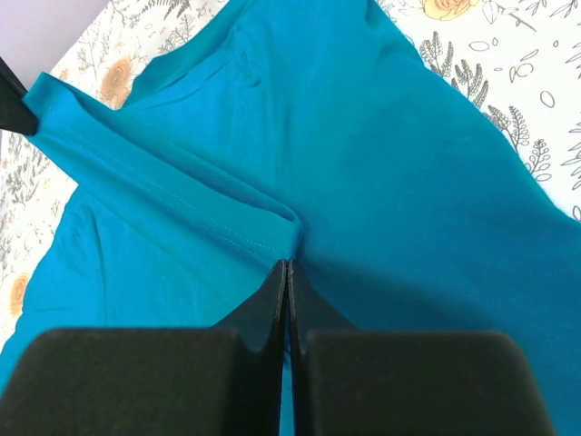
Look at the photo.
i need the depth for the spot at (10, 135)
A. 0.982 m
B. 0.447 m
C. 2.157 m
B. 0.447 m
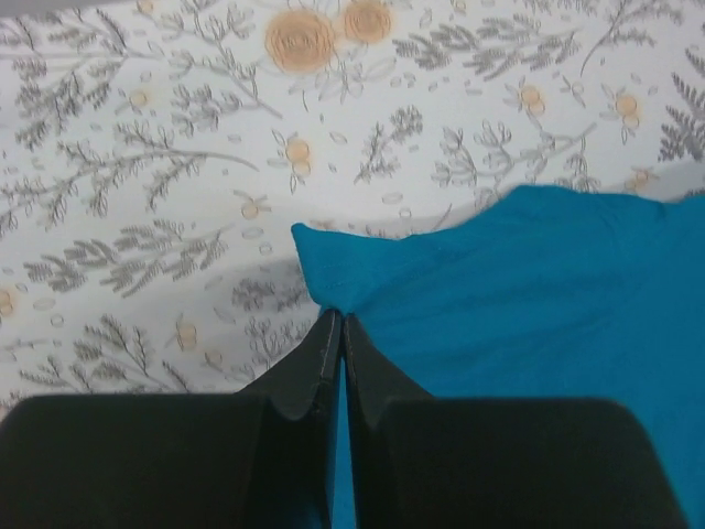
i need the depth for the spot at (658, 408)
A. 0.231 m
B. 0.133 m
A. 0.231 m
